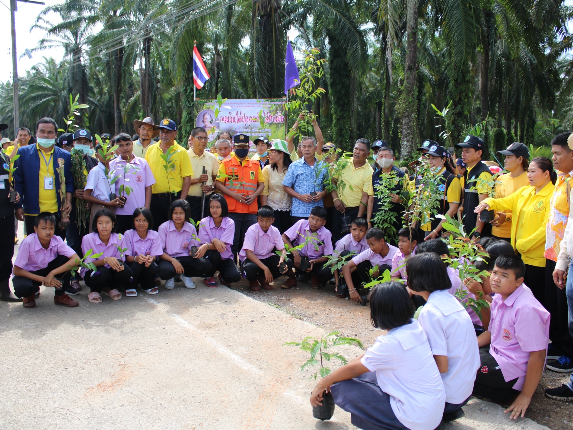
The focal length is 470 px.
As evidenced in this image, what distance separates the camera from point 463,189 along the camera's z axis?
5351mm

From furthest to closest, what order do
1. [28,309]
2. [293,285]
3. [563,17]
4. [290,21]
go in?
[290,21] → [563,17] → [293,285] → [28,309]

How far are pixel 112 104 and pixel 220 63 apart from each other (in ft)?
57.4

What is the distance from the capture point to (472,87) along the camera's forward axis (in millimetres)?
19197

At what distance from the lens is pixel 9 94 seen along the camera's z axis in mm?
53143

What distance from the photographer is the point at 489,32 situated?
1945 centimetres

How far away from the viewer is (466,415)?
3.05 m

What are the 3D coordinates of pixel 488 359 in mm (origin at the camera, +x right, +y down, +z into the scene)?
(1402, 1001, 3190)

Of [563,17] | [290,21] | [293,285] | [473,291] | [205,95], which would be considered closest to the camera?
[473,291]

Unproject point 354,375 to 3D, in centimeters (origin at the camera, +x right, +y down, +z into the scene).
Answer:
(39, 91, 263)

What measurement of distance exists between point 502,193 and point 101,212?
4415mm

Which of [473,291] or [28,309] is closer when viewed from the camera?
[473,291]

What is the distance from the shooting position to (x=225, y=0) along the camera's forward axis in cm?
1650

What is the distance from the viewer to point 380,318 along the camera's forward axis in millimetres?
2570

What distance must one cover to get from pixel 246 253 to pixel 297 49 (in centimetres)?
2389

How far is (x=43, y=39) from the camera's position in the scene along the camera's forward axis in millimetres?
31308

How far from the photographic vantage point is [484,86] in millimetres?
19461

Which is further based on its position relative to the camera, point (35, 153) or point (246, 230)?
point (246, 230)

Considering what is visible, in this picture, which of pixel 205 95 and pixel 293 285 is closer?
pixel 293 285

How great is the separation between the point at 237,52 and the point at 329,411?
18.1 metres

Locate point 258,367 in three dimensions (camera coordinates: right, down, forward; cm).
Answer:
(-22, 122, 373)

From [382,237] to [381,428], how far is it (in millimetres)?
3078

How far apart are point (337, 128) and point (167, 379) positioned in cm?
1633
